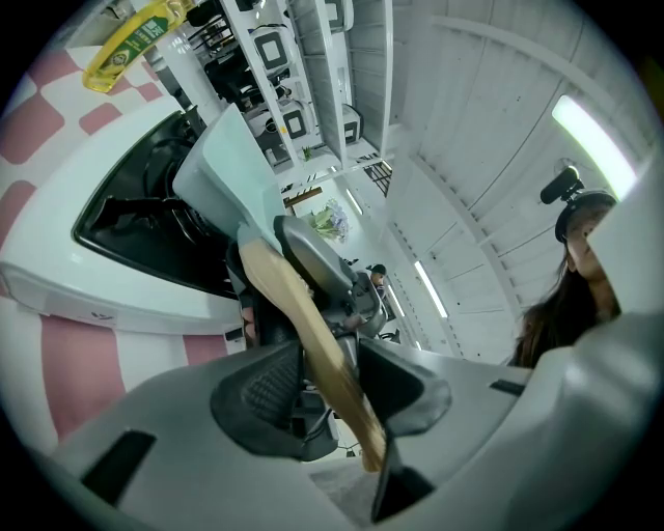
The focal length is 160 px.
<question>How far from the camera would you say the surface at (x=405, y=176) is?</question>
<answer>2.43 meters</answer>
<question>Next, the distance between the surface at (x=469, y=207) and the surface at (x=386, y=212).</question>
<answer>2.00 meters</answer>
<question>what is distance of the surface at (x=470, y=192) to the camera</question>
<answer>1.48 meters</answer>
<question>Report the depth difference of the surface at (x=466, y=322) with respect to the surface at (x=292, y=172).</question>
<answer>0.84 meters</answer>
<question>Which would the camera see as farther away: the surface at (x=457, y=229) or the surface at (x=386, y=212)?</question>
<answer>the surface at (x=386, y=212)</answer>
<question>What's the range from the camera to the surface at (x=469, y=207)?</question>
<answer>1.60 meters</answer>
